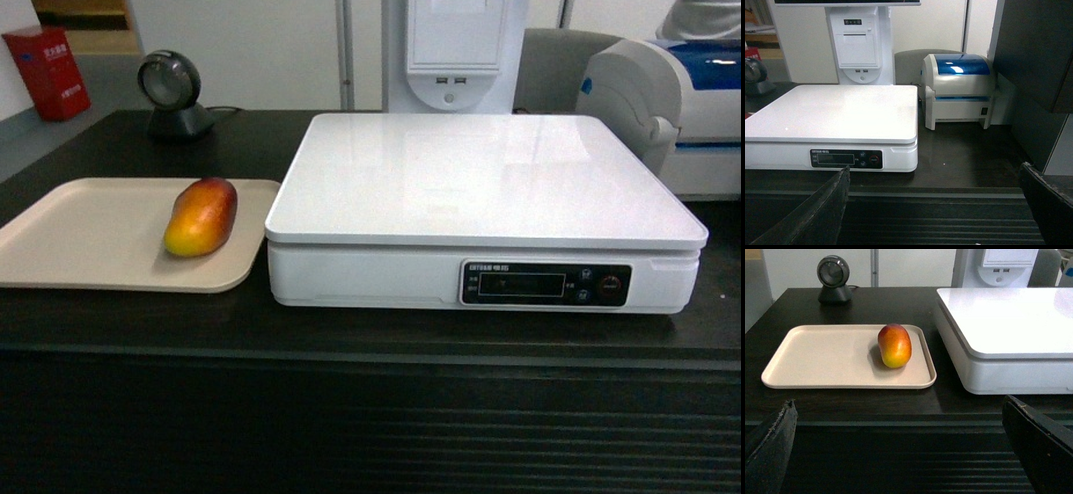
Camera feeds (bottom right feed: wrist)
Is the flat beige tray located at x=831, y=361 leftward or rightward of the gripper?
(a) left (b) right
a
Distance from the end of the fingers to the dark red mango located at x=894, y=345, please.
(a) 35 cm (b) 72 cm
a
